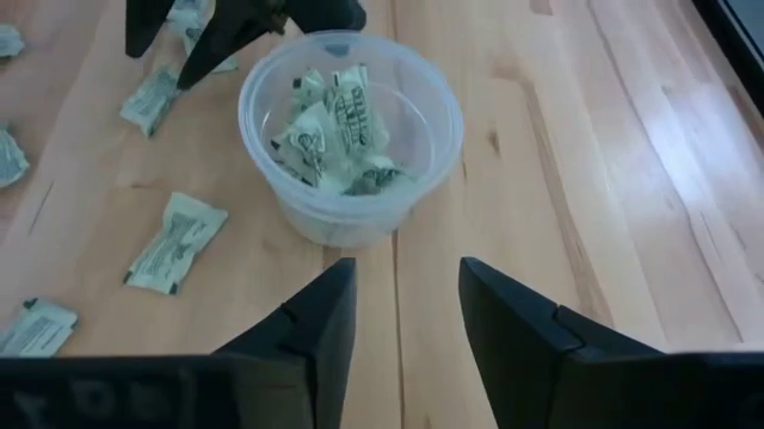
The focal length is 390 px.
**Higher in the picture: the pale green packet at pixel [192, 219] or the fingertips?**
the pale green packet at pixel [192, 219]

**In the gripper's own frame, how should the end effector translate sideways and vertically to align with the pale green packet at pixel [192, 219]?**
left 12.2 cm, then down 3.0 cm

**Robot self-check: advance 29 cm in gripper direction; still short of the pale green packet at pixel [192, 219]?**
nope

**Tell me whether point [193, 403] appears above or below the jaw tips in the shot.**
below

